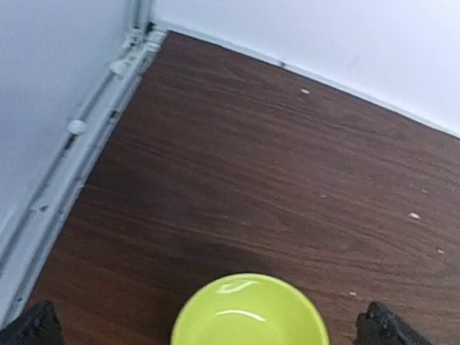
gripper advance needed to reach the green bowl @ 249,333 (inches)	4.6
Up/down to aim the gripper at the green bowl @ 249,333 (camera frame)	down
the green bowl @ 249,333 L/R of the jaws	right
